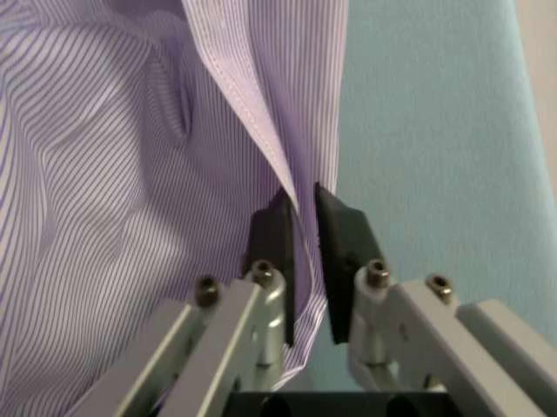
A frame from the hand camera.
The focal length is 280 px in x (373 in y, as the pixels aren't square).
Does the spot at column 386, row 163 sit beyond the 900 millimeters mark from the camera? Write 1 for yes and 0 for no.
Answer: 0
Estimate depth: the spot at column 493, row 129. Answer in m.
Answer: 0.340
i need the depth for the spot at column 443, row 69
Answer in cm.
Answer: 35.4
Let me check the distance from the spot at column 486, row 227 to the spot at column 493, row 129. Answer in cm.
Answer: 9.0
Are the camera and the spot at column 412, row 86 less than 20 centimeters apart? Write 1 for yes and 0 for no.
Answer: 0
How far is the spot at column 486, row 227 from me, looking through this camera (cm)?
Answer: 35.2
